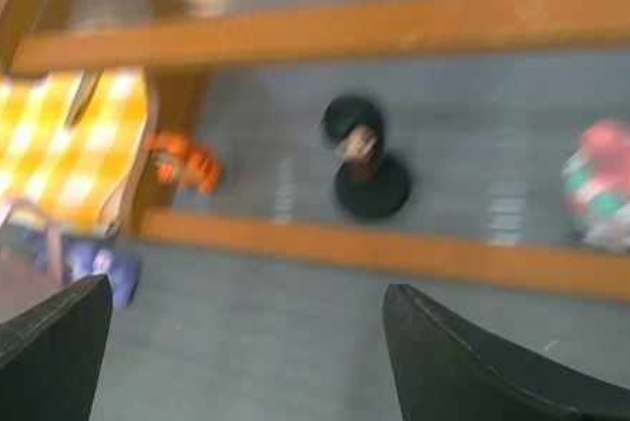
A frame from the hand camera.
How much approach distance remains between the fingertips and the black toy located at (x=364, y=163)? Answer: Looking down the gripper's axis, the fingertips are behind the black toy located at (x=364, y=163) by 5.7 inches.
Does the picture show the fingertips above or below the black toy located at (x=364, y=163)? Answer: The fingertips appear below the black toy located at (x=364, y=163) in the picture.
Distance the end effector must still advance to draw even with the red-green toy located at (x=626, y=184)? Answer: The red-green toy located at (x=626, y=184) lies ahead of the gripper tips, along the gripper axis, by 2.7 inches.
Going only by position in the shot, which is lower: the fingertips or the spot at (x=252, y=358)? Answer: In the shot, the spot at (x=252, y=358) appears lower than the fingertips.
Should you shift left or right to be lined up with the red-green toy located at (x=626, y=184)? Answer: With respect to the fingers, the red-green toy located at (x=626, y=184) is located on the right.
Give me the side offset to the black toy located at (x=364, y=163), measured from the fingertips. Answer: Taken left-right from the claw, the black toy located at (x=364, y=163) is located 2.5 inches right.
